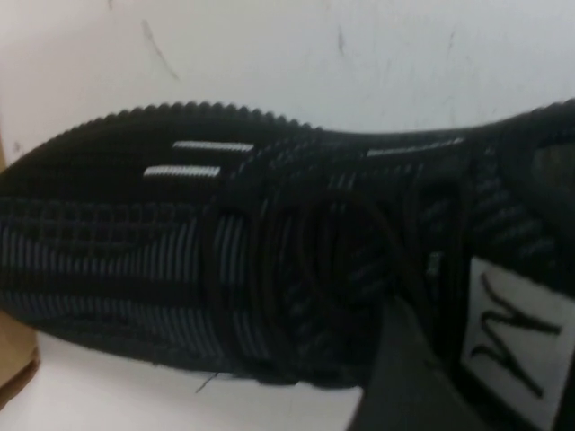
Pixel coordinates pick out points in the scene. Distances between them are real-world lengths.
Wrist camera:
Straight-line distance, point [298, 412] to point [301, 21]: 15.5 cm.
The distance separating point [308, 94] and point [132, 106] is roughly 6.7 cm.
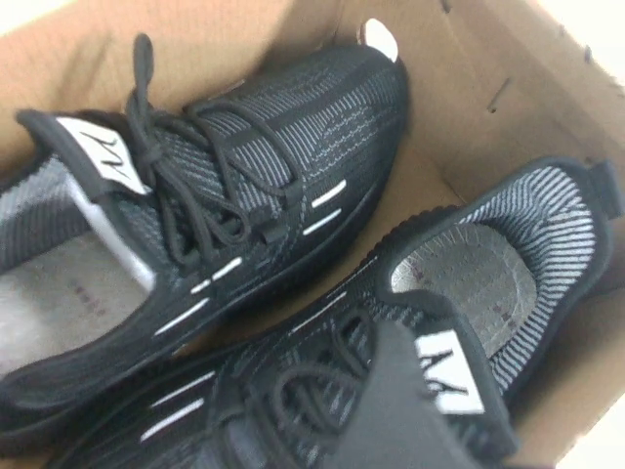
Straight-line distance, point [132, 225] to point [64, 296]: 9.4 cm.
The distance separating point [289, 216] and point [479, 123] is roughly 10.2 cm.
